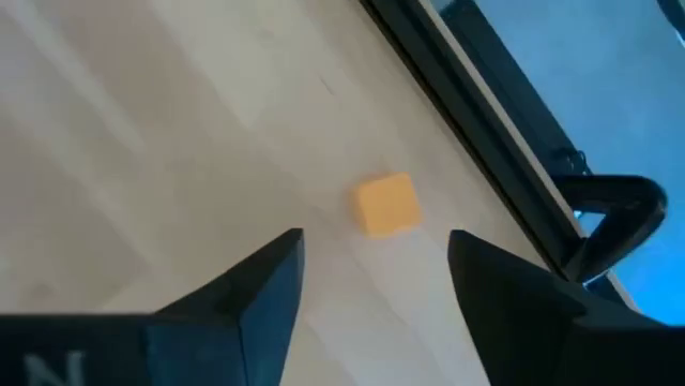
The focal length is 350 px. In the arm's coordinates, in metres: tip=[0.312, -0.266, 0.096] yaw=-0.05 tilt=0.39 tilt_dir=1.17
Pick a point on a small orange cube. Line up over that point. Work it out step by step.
Small orange cube: pixel (385, 204)
Going straight down, the gripper lands at: (336, 223)
Gap right in the image ≈ 0.023 m
Gap up in the image ≈ 0.012 m
Image right, in the arm's axes = (cos(yaw), sin(yaw)) = (cos(-0.05), sin(-0.05)) = (0.999, -0.050)
Image up, in the arm's axes = (-sin(yaw), cos(yaw)) = (0.050, 0.999)
Move = gap right × image right + gap up × image up = 0.023 × (0.999, -0.050) + 0.012 × (0.050, 0.999) = (0.024, 0.011) m
Goal = tip + move = (0.312, -0.266) + (0.024, 0.011) = (0.336, -0.255) m
Distance to move = √(0.024² + 0.011²) = 0.026 m
Lined up already (within 0.02 m)? 0.026 ≥ 0.02, so no
